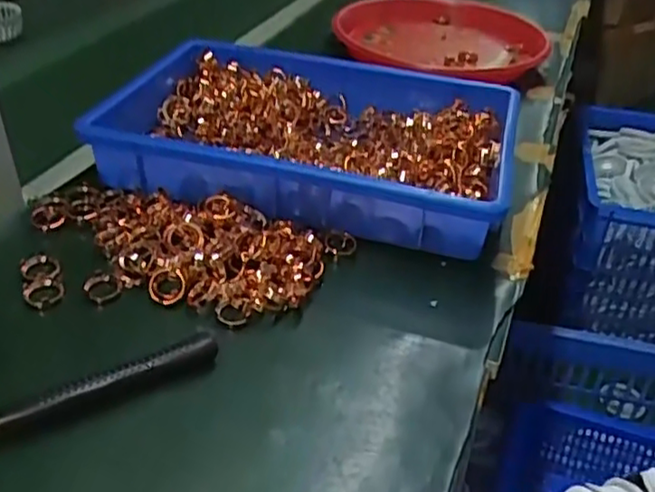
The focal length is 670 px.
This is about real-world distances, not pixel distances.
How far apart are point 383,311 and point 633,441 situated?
2.155 feet

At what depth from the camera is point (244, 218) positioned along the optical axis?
0.534 meters

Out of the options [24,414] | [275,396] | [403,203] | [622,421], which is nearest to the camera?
[24,414]

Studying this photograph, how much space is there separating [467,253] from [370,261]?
3.08 inches

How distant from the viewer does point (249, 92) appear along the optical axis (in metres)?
0.672

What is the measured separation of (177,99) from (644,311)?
1144mm

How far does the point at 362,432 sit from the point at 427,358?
7.7cm

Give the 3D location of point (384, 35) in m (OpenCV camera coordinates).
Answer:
(0.077, -0.281, 0.896)

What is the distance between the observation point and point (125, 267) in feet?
1.638

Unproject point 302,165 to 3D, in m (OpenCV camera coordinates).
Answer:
(-0.019, -0.062, 0.520)

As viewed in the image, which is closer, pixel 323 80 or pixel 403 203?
pixel 403 203

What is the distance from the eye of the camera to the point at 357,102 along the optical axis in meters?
0.749

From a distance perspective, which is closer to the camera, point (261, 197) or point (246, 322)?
point (246, 322)

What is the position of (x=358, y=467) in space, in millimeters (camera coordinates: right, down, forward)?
(18, 129, 391)

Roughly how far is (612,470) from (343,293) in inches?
27.77

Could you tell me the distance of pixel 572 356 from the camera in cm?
98.5

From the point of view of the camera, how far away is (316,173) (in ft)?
1.705

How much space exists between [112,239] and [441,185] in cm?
27.6

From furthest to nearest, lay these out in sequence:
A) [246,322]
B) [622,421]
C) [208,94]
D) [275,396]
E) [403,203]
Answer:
[622,421], [208,94], [403,203], [246,322], [275,396]

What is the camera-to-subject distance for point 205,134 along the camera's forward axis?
2.096ft

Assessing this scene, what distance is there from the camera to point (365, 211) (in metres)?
0.534

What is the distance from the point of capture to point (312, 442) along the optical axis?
0.403 meters
